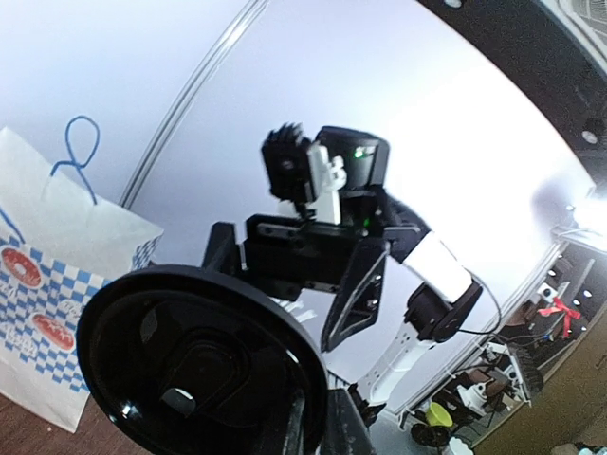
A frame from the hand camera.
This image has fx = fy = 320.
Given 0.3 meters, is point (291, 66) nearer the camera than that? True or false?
False.
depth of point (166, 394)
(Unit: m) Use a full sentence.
Measured from the camera, point (166, 394) is 0.105 meters away.
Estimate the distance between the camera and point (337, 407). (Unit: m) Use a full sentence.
In this image, the depth of point (337, 407) is roughly 0.078 meters.
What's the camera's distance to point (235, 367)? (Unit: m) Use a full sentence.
From the look of it, point (235, 367) is 0.098 meters from the camera.
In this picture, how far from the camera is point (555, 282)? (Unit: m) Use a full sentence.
The depth of point (555, 282) is 0.681 meters.
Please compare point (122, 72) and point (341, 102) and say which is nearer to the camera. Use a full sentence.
Weighing point (122, 72) against point (341, 102) for camera distance, the nearer is point (122, 72).
